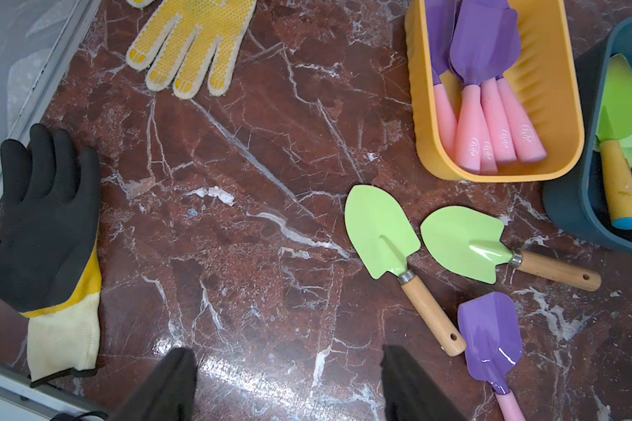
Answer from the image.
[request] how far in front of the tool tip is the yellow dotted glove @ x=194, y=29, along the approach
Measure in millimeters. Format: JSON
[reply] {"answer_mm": 350}
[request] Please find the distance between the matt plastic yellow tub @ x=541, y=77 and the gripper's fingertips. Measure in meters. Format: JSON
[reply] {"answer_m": 0.435}
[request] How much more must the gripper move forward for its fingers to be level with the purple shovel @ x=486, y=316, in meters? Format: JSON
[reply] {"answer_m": 0.182}
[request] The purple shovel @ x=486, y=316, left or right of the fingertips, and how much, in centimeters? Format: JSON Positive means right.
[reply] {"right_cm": 22.1}
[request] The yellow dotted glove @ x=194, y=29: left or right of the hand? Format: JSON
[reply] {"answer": "left"}
